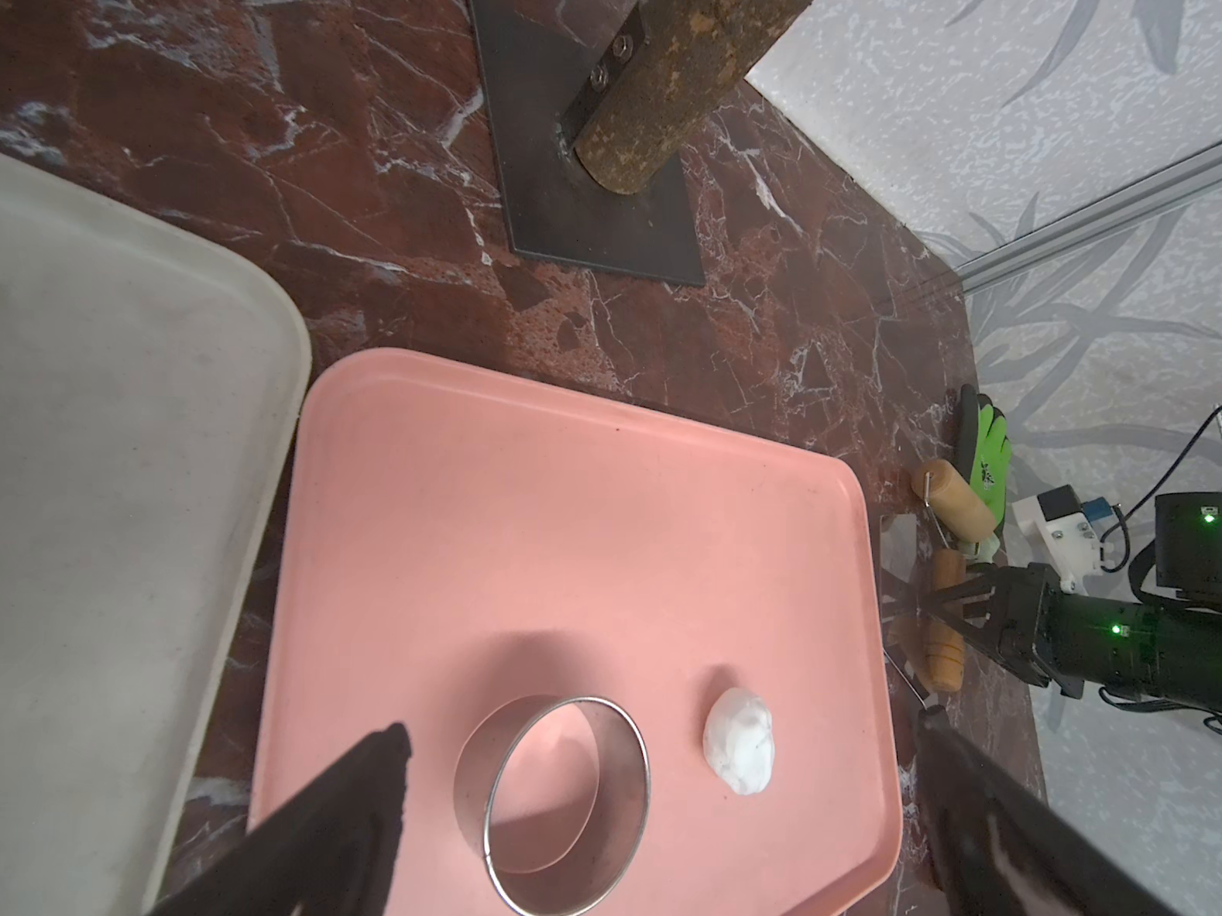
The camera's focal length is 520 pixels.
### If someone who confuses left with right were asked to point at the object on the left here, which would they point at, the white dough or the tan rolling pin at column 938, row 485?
The tan rolling pin

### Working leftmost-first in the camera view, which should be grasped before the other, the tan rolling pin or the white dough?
The white dough

